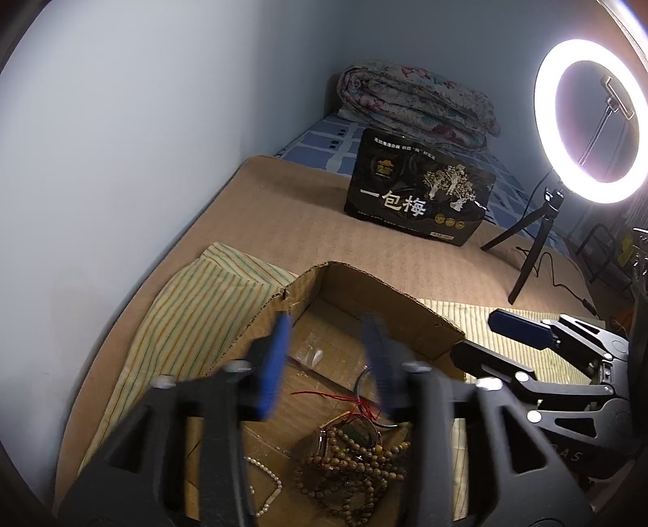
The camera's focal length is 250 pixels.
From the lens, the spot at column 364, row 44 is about 0.90m away.
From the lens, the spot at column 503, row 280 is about 0.37m away.
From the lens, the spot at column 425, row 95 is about 0.79m away.
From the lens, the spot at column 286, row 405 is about 0.19m away.
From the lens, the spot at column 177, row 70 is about 0.20m away.
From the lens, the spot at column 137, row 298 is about 0.23m away.
